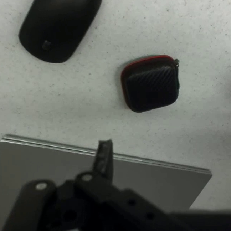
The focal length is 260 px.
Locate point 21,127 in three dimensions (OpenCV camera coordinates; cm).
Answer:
(-13.4, 1.7, 38.3)

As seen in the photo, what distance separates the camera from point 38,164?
41.5cm

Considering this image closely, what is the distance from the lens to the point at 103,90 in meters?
0.367

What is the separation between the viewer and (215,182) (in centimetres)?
51.5

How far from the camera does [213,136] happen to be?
44.3 cm

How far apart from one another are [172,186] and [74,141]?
20.4cm

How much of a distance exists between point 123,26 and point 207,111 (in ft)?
0.637

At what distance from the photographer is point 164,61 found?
327 millimetres

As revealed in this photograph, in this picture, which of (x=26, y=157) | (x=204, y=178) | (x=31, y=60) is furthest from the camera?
(x=204, y=178)

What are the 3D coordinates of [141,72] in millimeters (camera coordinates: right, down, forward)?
(32, -54, 325)

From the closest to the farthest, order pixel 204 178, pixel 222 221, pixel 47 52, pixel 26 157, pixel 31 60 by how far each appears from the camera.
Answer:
pixel 222 221
pixel 47 52
pixel 31 60
pixel 26 157
pixel 204 178

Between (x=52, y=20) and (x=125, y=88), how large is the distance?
0.388ft

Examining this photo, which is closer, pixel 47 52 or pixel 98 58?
pixel 47 52

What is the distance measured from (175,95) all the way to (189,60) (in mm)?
53

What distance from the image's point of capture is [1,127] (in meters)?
0.379

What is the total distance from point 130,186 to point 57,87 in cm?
22.1

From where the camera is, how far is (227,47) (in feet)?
1.161

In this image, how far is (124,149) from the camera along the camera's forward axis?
433mm

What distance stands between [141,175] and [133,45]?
0.223 m

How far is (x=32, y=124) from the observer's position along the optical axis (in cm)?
38.3

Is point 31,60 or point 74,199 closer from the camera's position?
point 74,199

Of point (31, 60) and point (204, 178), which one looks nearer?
point (31, 60)

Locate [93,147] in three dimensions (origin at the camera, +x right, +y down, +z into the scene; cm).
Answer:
(-3.5, 5.1, 42.1)
